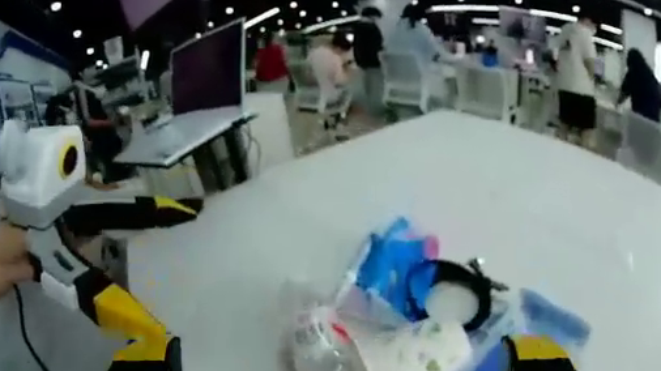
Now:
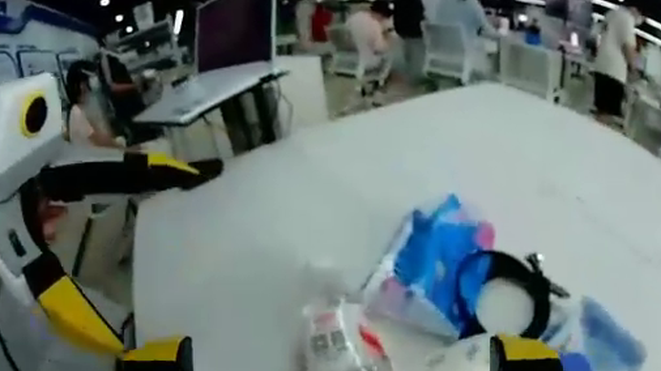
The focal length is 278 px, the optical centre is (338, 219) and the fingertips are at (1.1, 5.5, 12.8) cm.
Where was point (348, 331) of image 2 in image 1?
[321, 325]
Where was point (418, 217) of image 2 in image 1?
[375, 239]
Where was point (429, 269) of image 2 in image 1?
[383, 276]
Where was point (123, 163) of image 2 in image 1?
[135, 205]
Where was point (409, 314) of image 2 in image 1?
[372, 314]
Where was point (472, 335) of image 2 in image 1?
[419, 320]
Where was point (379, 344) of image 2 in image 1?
[346, 332]
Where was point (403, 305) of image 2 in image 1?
[367, 307]
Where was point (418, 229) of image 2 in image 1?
[374, 248]
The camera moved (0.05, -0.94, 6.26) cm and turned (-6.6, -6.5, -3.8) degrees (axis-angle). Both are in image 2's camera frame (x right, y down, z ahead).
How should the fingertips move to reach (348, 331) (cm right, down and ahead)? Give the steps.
Match in image 1: (321, 325)
Lens distortion: small
Without the rotation = (321, 325) rotated by (6.6, 6.5, 3.8) degrees = (347, 289)
Disparity in y = 289 - 331 = -42 px
Pixels from centre = 289 - 219 = 70 px
Depth = (focal length * move down - pixels from centre * move ahead) / disparity = (278 * (-0.94) - 70 * 6.26) / (-42) = (-261.32 - 438.2) / (-42) = -699.52 / (-42) = 16.7 cm
Right of the camera ~ 0.6 cm
Down from the camera ~ 7.2 cm
From the fingertips = (right, down, depth) - fingertips = (0.6, 7.2, 16.7) - (1.1, 5.5, 12.8) = (-0.5, 1.7, 3.9) cm
Would the fingertips close on that exact spot? no
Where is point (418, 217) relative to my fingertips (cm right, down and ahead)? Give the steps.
Match in image 1: (375, 239)
Lens distortion: too large to triangulate
Estimated depth ~ 29.4 cm
Right of the camera ~ 8.7 cm
Down from the camera ~ -0.2 cm
From the fingertips = (right, down, depth) - fingertips = (8.7, -0.2, 29.4) - (1.1, 5.5, 12.8) = (7.6, -5.7, 16.6) cm
Would the fingertips close on that exact spot? no
